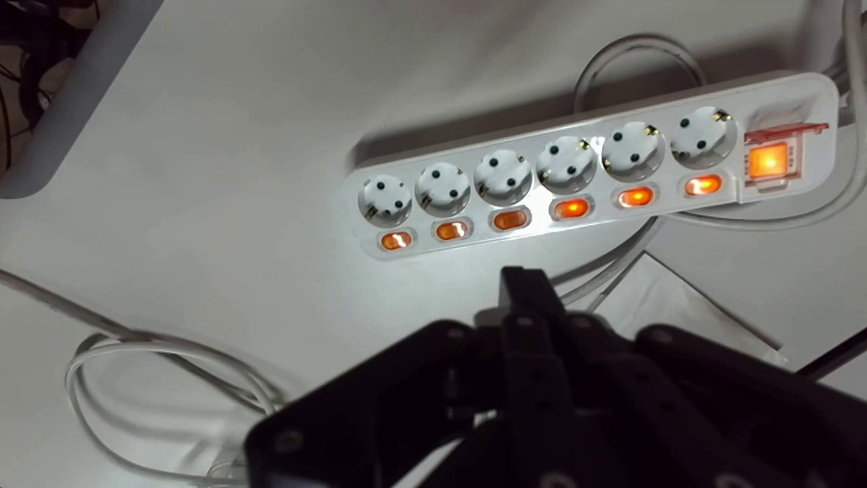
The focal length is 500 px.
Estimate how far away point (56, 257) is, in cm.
43.1
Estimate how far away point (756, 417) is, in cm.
10.3
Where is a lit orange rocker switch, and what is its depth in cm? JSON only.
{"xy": [572, 208], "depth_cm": 33.9}
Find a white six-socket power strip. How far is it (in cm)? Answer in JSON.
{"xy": [600, 167], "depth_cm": 32.6}
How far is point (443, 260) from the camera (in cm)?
40.7
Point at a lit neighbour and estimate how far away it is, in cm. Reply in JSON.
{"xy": [636, 196], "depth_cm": 33.1}
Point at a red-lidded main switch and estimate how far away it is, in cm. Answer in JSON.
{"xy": [769, 160], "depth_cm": 31.1}
